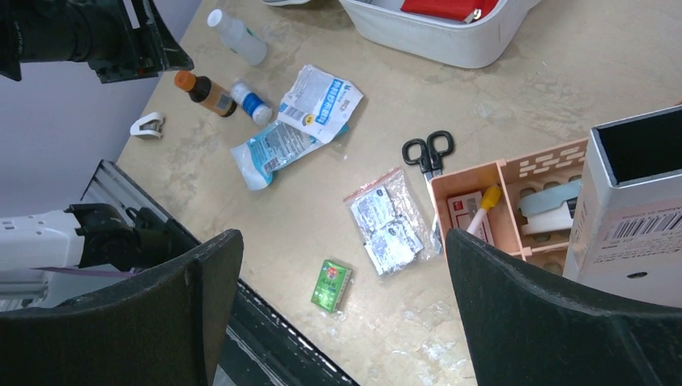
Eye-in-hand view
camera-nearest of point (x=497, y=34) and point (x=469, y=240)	point (x=469, y=240)
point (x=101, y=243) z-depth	46.2 cm
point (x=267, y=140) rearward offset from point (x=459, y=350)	15.2 cm
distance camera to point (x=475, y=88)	42.3 cm
